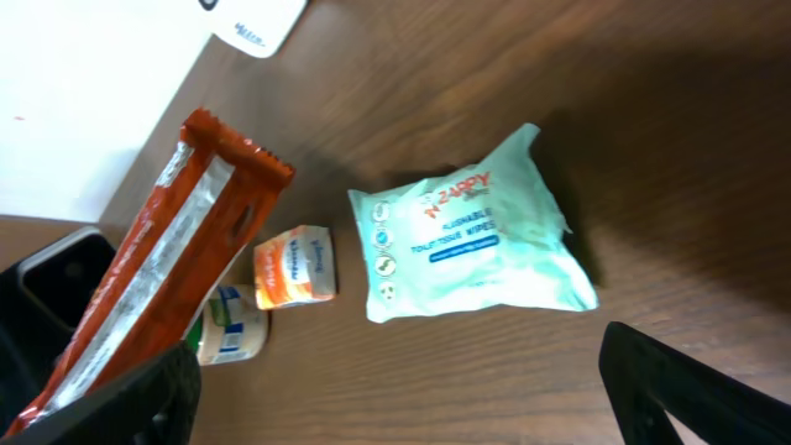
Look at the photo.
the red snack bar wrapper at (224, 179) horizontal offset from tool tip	Left by 64 mm.
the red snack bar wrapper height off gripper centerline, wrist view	Up by 22 mm.
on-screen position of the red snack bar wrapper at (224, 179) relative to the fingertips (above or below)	Above.
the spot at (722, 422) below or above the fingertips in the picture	Below.
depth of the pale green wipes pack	188 mm.
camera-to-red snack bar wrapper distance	151 mm.
